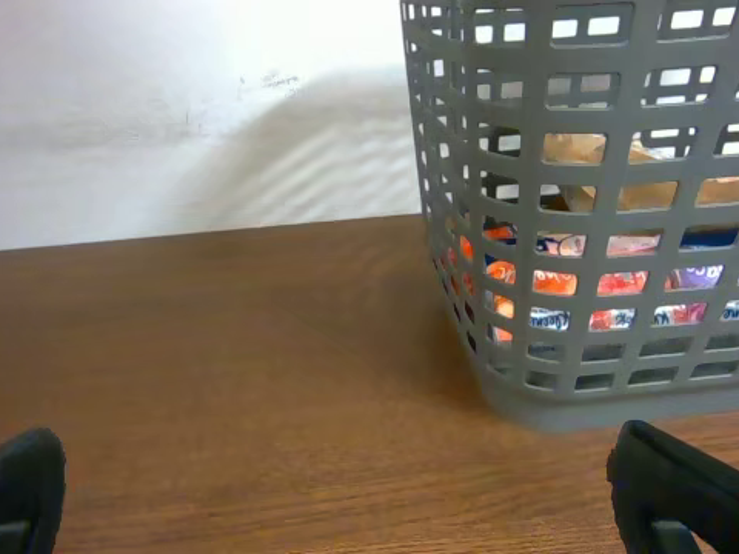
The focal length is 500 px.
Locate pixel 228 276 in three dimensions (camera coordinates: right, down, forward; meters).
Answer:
(-0.147, -0.001, 0.519)

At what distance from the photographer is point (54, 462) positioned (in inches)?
3.49

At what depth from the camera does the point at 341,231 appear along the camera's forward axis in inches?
23.47

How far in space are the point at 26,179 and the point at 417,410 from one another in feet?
1.76

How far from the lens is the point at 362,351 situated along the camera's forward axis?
39.6cm

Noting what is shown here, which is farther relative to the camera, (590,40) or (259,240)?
(259,240)

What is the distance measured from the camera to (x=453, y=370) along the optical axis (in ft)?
1.22

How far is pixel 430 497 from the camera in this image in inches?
11.02

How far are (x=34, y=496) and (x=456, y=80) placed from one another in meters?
0.23

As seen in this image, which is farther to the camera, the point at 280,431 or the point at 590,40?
the point at 590,40

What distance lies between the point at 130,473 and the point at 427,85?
29.7 cm

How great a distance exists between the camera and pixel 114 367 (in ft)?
1.30

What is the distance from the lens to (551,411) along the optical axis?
309 mm

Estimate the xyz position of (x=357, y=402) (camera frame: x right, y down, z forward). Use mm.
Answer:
(-8, 87, 348)

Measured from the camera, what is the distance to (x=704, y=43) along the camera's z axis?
6.91 inches

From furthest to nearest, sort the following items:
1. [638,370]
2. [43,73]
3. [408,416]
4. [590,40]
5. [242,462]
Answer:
[43,73] > [590,40] > [408,416] > [242,462] > [638,370]

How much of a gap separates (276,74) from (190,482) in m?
0.42

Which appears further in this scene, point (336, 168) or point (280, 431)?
point (336, 168)

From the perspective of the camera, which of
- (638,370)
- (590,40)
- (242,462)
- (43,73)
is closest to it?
(638,370)

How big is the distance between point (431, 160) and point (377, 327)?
0.499 ft

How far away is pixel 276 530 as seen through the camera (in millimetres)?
266

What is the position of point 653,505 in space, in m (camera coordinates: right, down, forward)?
(0.046, 0.037, 0.082)

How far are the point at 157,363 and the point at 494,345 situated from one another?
0.874 feet
